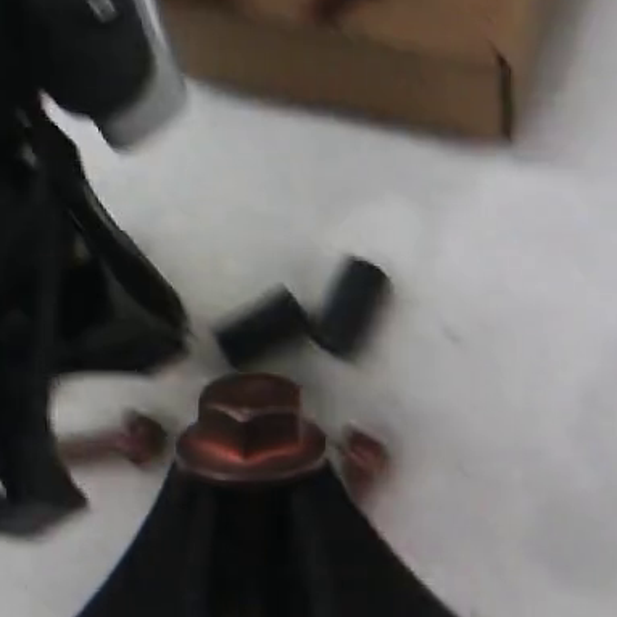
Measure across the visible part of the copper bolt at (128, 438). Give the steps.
True size ≈ 3.1 cm
Endpoints: (65, 438), (166, 438)
Apparent size = 166 − 65 = 101 px
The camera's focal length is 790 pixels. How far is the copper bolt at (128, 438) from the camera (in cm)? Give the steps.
Distance = focal length × true size / apparent size = 790 × 3.1 / 101 = 24.2 cm
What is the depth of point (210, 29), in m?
0.25
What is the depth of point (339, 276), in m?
0.24
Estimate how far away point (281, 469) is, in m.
0.10
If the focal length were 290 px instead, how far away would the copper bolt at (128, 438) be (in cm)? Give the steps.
Distance = focal length × true size / apparent size = 290 × 3.1 / 101 = 8.9 cm
